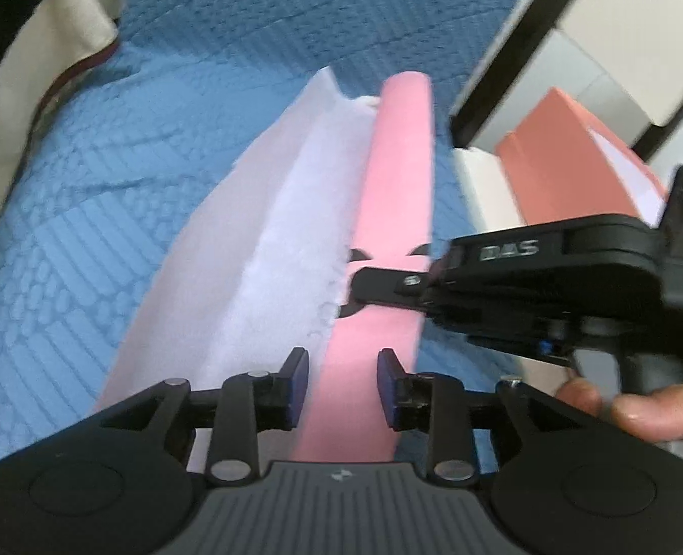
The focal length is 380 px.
[INFO] spatial distance the salmon box located at <571, 154> to the spot at pixel <519, 196>: 0.082 m
[INFO] estimated depth of the blue quilted cover located at <116, 204>: 0.199 m
[INFO] the salmon box located at <571, 154> distance to camera: 0.316 m
[INFO] the blue quilted cover located at <116, 204> to the spot at pixel <536, 123> straight line: 0.410 m
